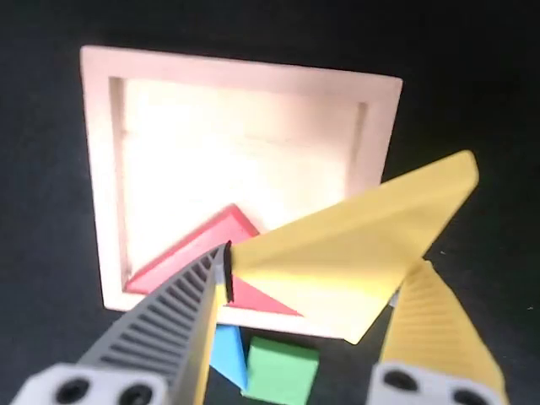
The tray at (245, 72) and the spot at (124, 283) differ in depth, and the closer of them is the tray at (245, 72).
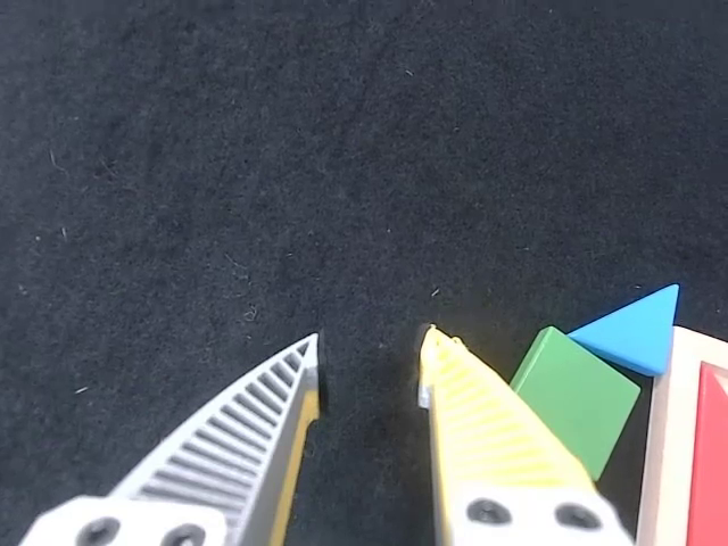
The spot at (446, 370) and the spot at (34, 211) differ in depth, and the closer of them is the spot at (446, 370).
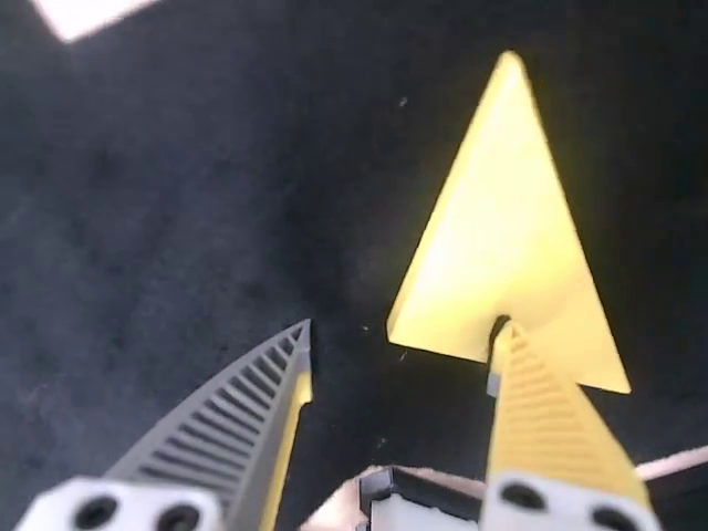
The yellow triangle at (505, 256) and the spot at (346, 389) differ in depth, and the closer of them is the yellow triangle at (505, 256).
